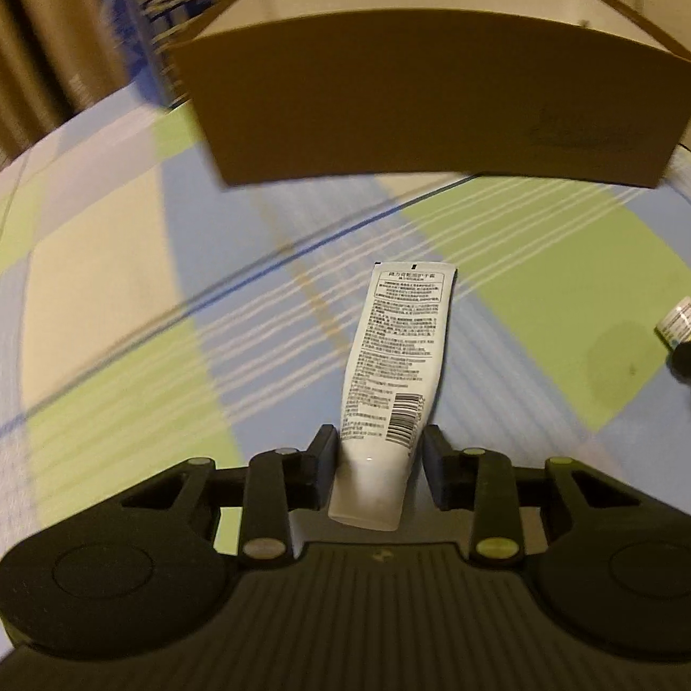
Question: Which vertical line of a 3x3 composition grid lies closer to the brown box located at (579, 89): right or left?
Answer: Right.

Question: Which side of the brown box located at (579, 89) would you tap to send it toward the middle of the picture, right or left?
Answer: Right.

